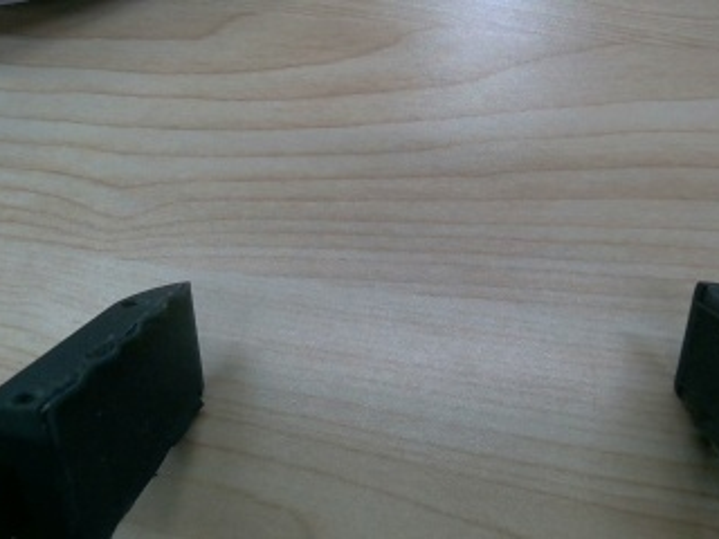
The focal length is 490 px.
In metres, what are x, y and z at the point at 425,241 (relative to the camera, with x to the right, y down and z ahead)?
(0.016, -0.007, 0.114)

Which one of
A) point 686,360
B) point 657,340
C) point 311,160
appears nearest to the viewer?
point 686,360

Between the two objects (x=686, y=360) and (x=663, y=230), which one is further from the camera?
(x=663, y=230)

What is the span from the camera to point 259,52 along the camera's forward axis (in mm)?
144

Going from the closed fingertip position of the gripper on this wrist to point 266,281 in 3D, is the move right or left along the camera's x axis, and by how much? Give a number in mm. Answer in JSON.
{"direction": "left", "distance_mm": 38}

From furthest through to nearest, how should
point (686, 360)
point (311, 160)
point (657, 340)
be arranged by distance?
point (311, 160) > point (657, 340) > point (686, 360)

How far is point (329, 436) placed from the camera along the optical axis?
0.317 ft

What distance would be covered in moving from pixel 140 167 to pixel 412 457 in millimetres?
97

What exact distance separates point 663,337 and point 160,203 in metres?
0.12

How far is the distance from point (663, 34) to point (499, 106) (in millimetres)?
59

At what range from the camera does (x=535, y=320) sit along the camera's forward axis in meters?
0.10

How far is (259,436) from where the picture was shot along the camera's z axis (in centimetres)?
9.8

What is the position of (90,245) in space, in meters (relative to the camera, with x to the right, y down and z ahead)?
(-0.063, -0.006, 0.119)

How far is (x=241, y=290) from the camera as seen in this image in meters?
0.11

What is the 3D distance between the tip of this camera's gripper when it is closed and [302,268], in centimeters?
3.1

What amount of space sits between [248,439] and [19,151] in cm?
9.9

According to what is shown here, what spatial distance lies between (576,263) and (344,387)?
59mm

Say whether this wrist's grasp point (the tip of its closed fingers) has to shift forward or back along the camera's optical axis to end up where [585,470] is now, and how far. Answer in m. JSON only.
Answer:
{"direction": "back", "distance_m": 0.021}

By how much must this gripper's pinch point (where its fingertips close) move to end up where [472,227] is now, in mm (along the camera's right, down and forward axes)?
(9, -16, 3)

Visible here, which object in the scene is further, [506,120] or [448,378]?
[506,120]

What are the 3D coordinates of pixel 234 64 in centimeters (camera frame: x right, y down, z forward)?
(-3.5, -5.9, 14.2)

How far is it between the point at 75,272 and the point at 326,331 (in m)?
0.06

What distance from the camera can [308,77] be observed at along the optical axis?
13.9 cm

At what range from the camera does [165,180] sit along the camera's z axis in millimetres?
126

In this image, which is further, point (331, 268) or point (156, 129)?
point (156, 129)

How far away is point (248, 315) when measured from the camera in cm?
10.9

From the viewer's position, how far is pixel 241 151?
128 millimetres
